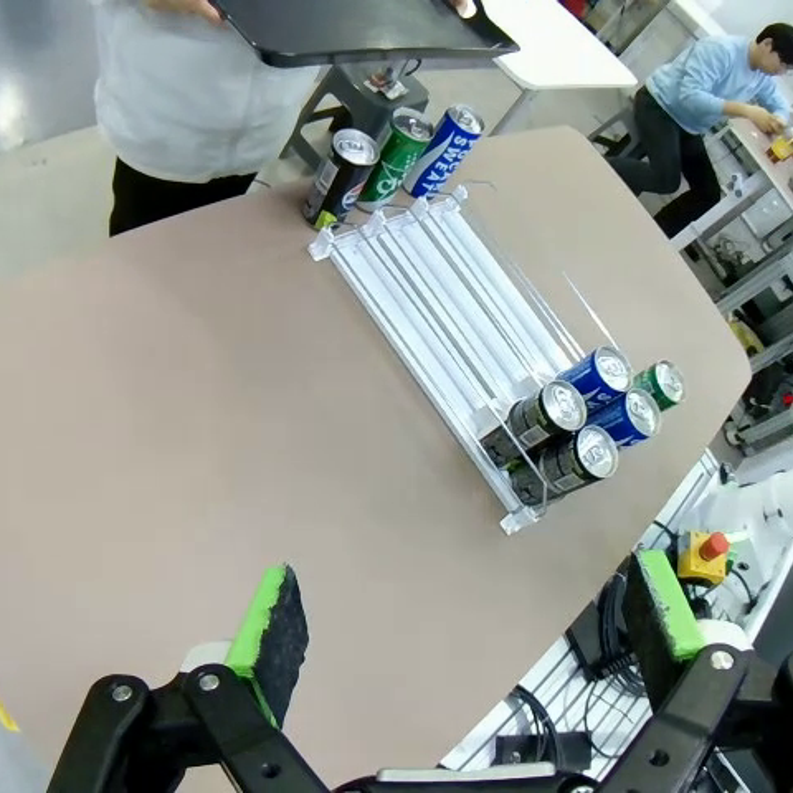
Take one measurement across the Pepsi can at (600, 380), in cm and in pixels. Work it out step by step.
Actual span ≈ 5.1 cm
Edges: (585, 358), (614, 401)
Apparent span = √((614 - 585)² + (401 - 358)²) = 52 px
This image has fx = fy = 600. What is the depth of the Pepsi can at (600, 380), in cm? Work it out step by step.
Depth = focal length · actual span / apparent span = 600 · 5.1 / 52 = 58.8 cm
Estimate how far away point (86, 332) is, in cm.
49.0
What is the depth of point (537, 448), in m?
0.581
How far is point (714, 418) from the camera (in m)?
0.886
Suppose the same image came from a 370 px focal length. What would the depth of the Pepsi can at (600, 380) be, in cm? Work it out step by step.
Depth = focal length · actual span / apparent span = 370 · 5.1 / 52 = 36.3 cm
